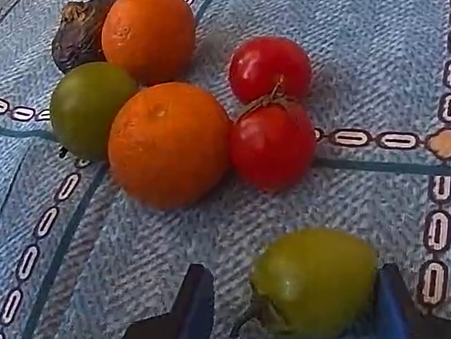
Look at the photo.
If air were blown at the green fruit at pixel 87,98 from the photo's middle outward, which way would the green fruit at pixel 87,98 be pushed, left or right?
A) right
B) left
-> B)
If this image were projected onto a thin screen and watched from behind the screen, would the orange fruit at pixel 167,145 appear to the left or right of the green fruit at pixel 87,98?
A) right
B) left
-> B)
